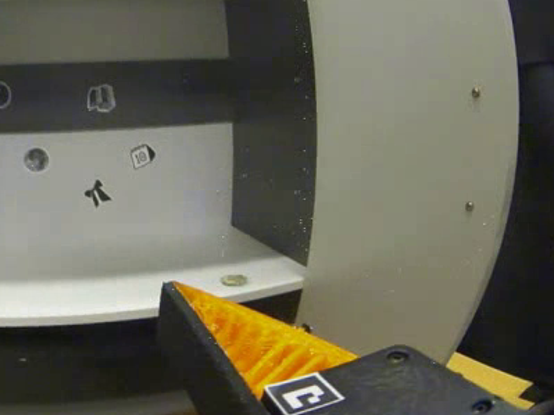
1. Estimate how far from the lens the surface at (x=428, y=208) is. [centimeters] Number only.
37.3
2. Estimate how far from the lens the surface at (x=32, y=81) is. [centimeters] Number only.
51.7
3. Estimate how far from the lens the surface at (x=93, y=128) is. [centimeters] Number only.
58.5
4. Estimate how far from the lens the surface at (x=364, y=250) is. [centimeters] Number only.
45.3
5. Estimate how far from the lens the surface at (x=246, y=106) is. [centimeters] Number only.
65.1
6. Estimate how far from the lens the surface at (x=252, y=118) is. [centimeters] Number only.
64.1
